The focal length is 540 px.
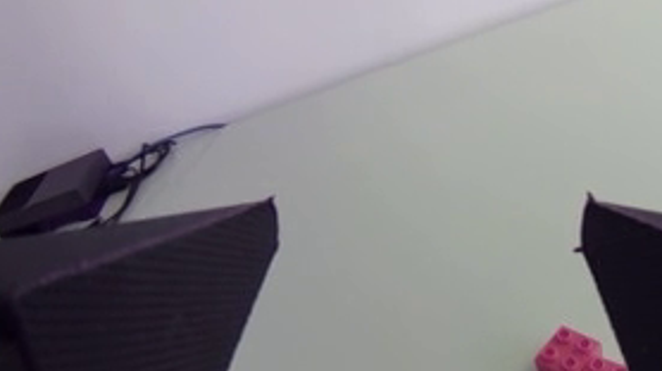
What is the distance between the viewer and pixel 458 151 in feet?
1.970

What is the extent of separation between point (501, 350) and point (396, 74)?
52.3 cm

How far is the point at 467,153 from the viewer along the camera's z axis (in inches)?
23.18

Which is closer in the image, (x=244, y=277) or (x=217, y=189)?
(x=244, y=277)

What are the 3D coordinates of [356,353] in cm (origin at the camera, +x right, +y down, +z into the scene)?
(1.4, 11.9, 37.1)

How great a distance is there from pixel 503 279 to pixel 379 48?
449mm

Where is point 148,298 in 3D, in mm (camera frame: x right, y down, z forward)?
(-27, 17, 76)

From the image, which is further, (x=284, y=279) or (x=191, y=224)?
(x=284, y=279)

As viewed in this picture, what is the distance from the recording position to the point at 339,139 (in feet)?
2.339

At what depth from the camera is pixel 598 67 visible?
0.564 m

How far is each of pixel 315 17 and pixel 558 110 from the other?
369 mm

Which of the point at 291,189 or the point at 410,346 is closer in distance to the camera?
the point at 410,346

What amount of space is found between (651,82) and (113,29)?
76.4 centimetres

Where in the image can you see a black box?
[53, 193]

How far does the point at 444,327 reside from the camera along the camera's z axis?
37.7 centimetres

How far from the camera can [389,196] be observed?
0.560 m

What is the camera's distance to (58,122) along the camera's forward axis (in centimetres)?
88.4

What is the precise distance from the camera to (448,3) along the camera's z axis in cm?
71.2
